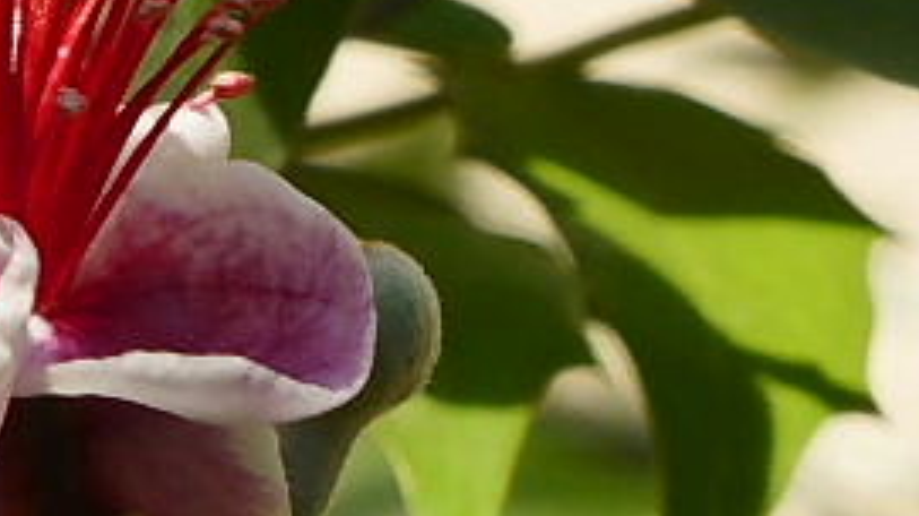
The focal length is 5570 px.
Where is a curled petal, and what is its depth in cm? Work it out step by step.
Location: (211, 297)
Endpoints: (49, 317), (371, 283)
Size in the image = √((371 − 49)² + (317 − 283)²) = 324 px
True size ≈ 1.5 cm
Depth = focal length × true size / size in the image = 5570 × 1.5 / 324 = 25.8 cm
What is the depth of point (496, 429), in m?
0.30
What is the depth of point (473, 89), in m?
0.32
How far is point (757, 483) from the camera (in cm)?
29.8
